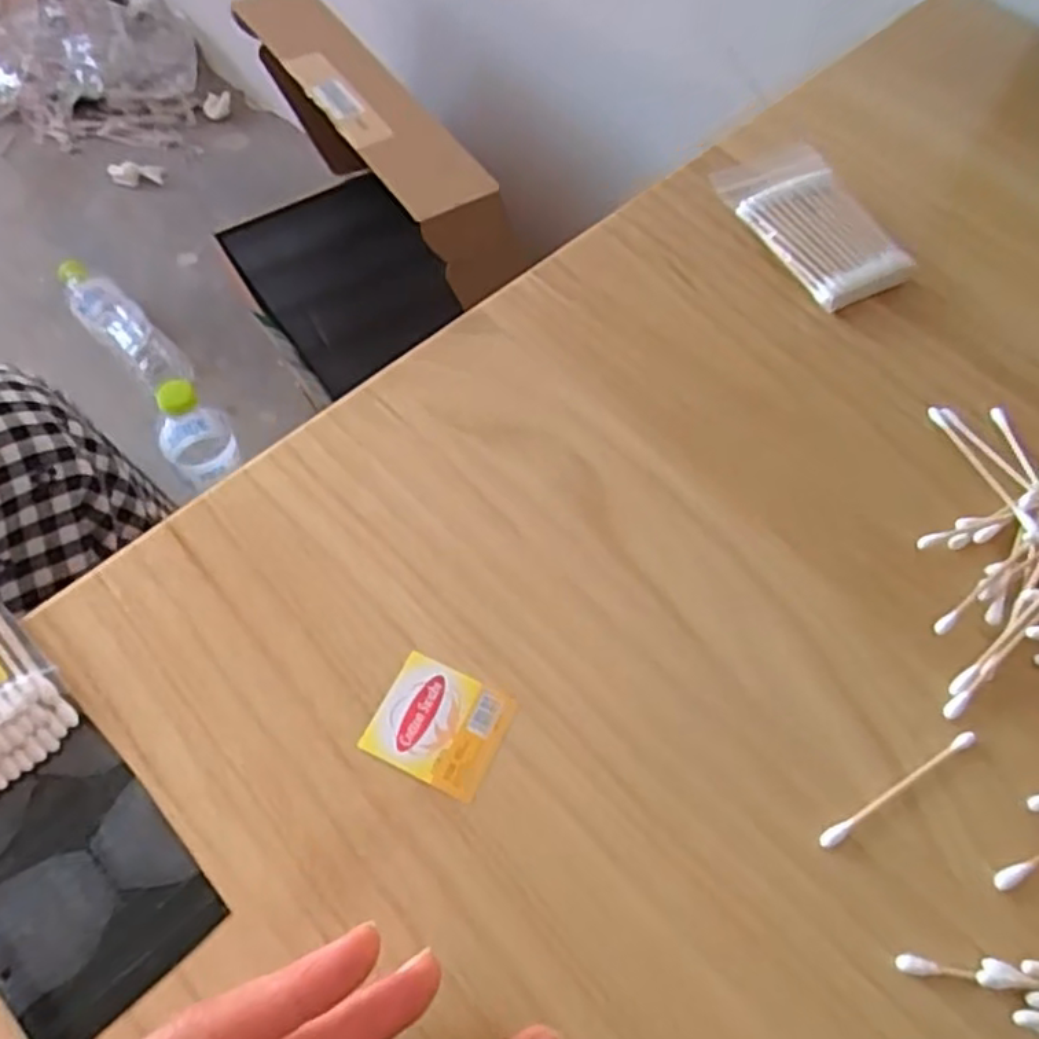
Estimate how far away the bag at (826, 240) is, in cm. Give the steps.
Endpoints: (755, 160), (878, 294)
Physical size ≈ 8.8 cm
Apparent size = √((878 - 755)² + (294 - 160)²) = 182 px
Focal length ≈ 850 px
Distance from the camera = focal length · physical size / apparent size = 850 · 8.8 / 182 = 41.1 cm
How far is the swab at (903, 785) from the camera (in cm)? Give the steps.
Endpoints: (820, 846), (975, 734)
Physical size ≈ 6.5 cm
Apparent size = √((975 - 820)² + (846 - 734)²) = 191 px
Distance from the camera = focal length · physical size / apparent size = 850 · 6.5 / 191 = 28.9 cm
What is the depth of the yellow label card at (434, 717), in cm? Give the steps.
Endpoints: (383, 697), (493, 754)
Physical size ≈ 4.3 cm
Apparent size = √((493 - 383)² + (754 - 697)²) = 124 px
Distance from the camera = focal length · physical size / apparent size = 850 · 4.3 / 124 = 29.5 cm
